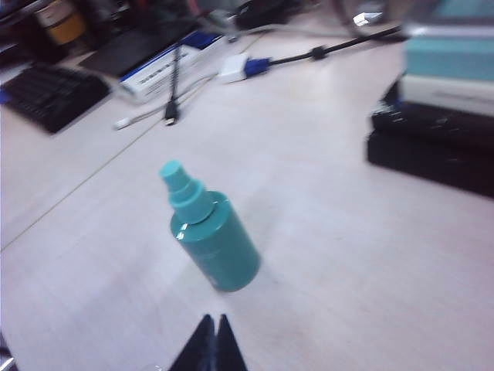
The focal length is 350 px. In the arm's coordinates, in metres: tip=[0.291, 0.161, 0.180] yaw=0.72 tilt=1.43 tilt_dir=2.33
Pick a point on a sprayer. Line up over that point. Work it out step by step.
Sprayer: at (210, 240)
Where the gripper would land: below the image
Error right in the image ≈ -0.049 m
Error up in the image ≈ 0.108 m
Image right, in the arm's axes = (cos(yaw), sin(yaw)) = (cos(0.72), sin(0.72)) = (0.752, 0.659)
Image up, in the arm's axes = (-sin(yaw), cos(yaw)) = (-0.659, 0.752)
Move = error right × image right + error up × image up = -0.049 × (0.752, 0.659) + 0.108 × (-0.659, 0.752) = (-0.108, 0.049) m
New position = tip + move = (0.291, 0.161) + (-0.108, 0.049) = (0.183, 0.210) m
Length of the move = √((-0.108)² + 0.049²) = 0.119 m
Lined up before the move (within 0.02 m)? 0.119 ≥ 0.02, so no
